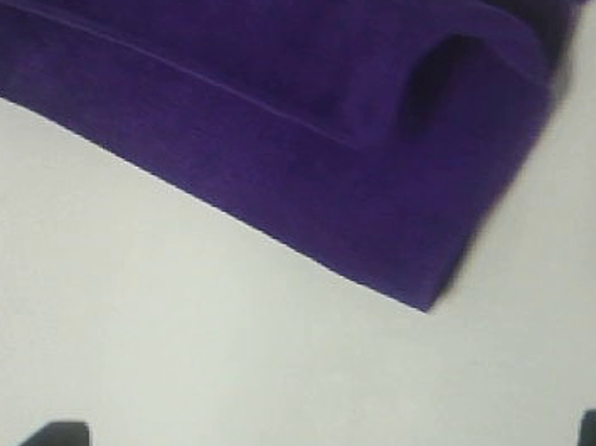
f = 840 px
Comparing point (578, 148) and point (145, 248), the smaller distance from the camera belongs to point (578, 148).
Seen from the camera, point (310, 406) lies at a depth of 0.35 m.
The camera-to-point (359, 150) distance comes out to 0.32 m.
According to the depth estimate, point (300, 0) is 0.32 m from the camera.
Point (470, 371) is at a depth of 0.32 m.
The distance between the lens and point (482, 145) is 0.31 m.
